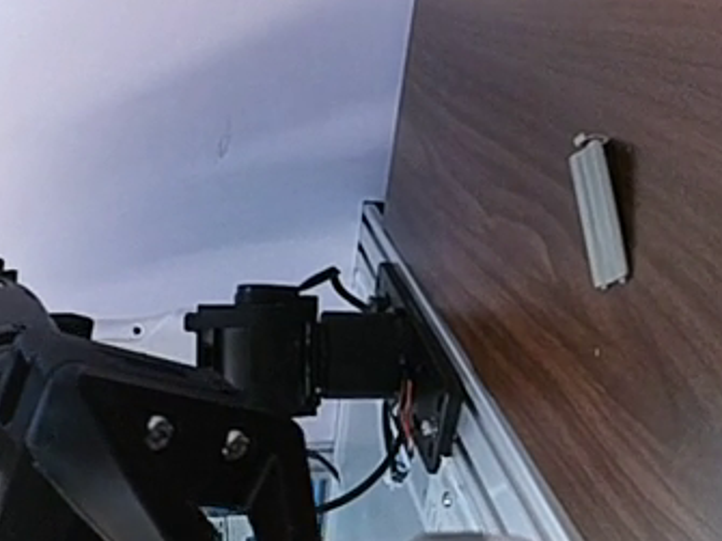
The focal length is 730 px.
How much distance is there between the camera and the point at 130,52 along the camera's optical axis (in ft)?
1.95

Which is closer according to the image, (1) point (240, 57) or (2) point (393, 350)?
(2) point (393, 350)

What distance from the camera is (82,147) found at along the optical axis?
624 millimetres

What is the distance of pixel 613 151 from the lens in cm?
27.8

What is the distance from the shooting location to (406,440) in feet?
1.69

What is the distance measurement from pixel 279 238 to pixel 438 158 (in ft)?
0.80

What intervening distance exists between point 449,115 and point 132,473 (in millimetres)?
389

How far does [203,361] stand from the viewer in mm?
459

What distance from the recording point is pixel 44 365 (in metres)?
0.14

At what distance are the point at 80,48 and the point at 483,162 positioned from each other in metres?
0.38

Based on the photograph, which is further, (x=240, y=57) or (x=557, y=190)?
(x=240, y=57)

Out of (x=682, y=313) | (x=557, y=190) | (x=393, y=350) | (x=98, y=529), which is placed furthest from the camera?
(x=393, y=350)

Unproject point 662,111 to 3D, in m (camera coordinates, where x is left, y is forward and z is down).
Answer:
(-0.107, 0.245, -0.060)

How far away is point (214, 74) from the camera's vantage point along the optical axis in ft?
2.01

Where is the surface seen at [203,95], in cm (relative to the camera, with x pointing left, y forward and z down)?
(13.8, 62.2, -15.4)

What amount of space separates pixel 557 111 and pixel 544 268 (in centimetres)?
7.4

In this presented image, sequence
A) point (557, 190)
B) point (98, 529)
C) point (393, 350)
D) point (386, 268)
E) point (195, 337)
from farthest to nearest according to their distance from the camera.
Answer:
1. point (386, 268)
2. point (393, 350)
3. point (195, 337)
4. point (557, 190)
5. point (98, 529)

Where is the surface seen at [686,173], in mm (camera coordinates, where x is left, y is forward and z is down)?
(-109, 230, -35)

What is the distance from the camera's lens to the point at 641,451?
0.813 feet

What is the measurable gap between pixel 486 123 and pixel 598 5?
0.13 meters

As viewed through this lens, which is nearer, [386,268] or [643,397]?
[643,397]

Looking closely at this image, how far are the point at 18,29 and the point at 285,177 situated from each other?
0.28m

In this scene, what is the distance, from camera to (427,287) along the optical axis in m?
0.51
